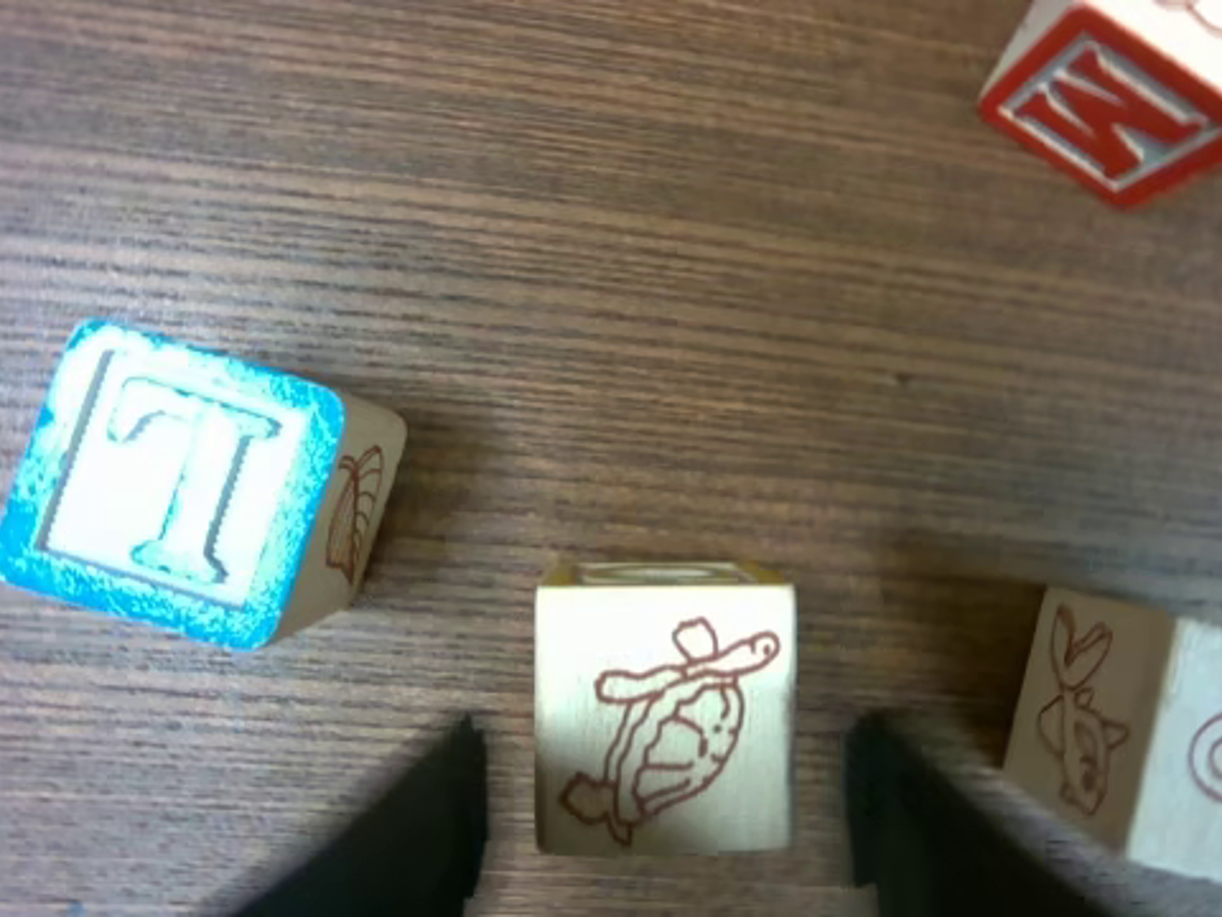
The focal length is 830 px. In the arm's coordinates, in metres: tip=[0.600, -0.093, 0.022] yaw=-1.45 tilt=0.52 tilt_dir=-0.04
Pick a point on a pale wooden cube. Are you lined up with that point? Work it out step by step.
Pale wooden cube: pixel (1195, 727)
Spot straight below the gripper: (672, 753)
Gap right in the picture ≈ 0.060 m
Gap up in the picture ≈ 0.004 m
Picture right, in the arm's axes = (cos(yaw), sin(yaw)) = (cos(-1.45), sin(-1.45)) = (0.121, -0.993)
Picture up, in the arm's axes = (-sin(yaw), cos(yaw)) = (0.993, 0.121)
Move = gap right · picture right + gap up · picture up = 0.060 · (0.121, -0.993) + 0.004 · (0.993, 0.121) = (0.011, -0.059) m
New position = tip + move = (0.600, -0.093) + (0.011, -0.059) = (0.611, -0.152) m
Distance to move = √(0.011² + (-0.059)²) = 0.060 m
Lined up (within 0.02 m)? 0.060 ≥ 0.02, so no
